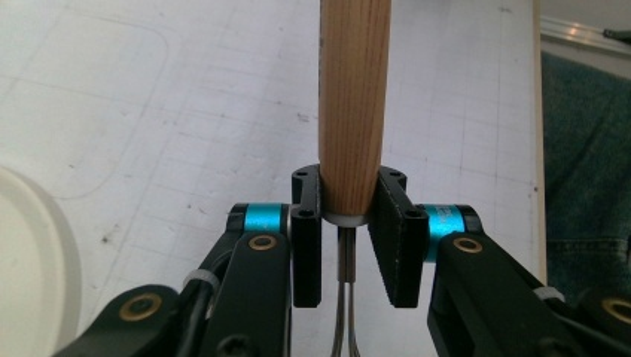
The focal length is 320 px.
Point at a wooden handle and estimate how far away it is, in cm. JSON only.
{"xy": [353, 18], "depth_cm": 7.7}
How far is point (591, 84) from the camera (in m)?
0.303
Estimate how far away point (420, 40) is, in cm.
25.9
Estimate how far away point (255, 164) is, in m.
0.215
